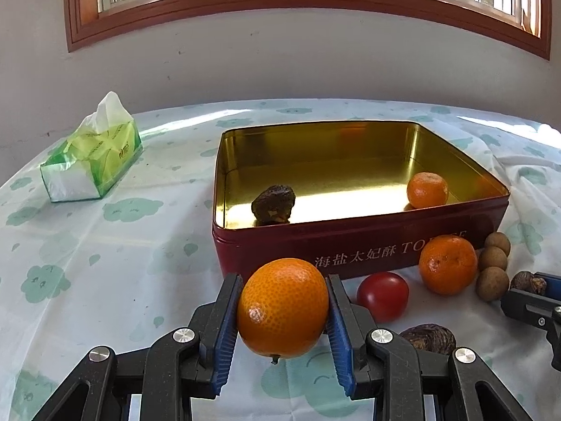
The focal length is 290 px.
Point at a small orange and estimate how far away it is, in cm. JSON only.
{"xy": [283, 302], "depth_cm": 9.3}
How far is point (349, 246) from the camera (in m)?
0.169
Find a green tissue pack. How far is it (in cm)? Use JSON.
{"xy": [85, 166], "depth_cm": 26.2}
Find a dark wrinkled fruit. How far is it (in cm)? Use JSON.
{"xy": [431, 338], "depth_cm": 11.7}
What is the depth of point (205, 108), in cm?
55.2
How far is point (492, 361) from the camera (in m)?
0.118
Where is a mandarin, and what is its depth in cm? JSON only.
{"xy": [425, 188], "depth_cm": 23.1}
